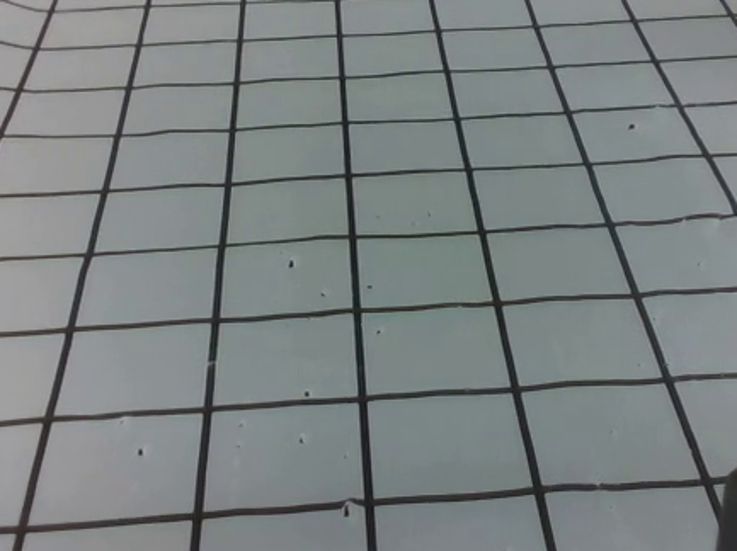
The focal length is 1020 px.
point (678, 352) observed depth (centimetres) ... 41.9
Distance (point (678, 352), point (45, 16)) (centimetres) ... 45.8
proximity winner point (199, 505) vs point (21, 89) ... point (199, 505)
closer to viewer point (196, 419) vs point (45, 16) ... point (196, 419)
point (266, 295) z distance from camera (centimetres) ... 45.4
